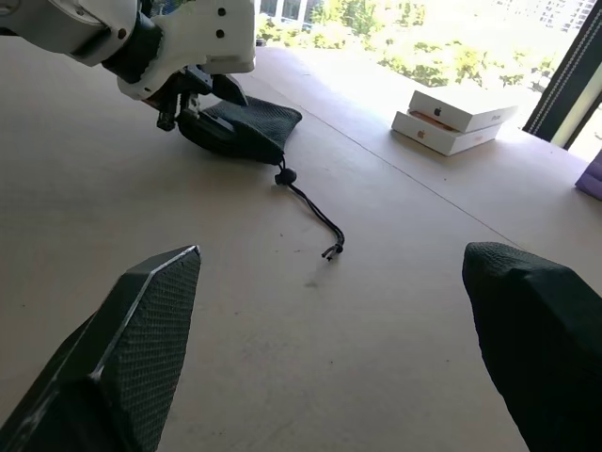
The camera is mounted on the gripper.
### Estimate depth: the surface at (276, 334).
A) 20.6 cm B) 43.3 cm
A

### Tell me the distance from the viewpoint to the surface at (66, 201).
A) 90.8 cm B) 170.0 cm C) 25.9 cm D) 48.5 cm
C

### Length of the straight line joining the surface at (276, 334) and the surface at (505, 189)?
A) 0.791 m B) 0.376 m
B

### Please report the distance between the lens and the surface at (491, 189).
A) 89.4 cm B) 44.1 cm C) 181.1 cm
B

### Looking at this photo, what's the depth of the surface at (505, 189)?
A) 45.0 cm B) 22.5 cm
A

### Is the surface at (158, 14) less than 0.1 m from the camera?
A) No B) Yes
A

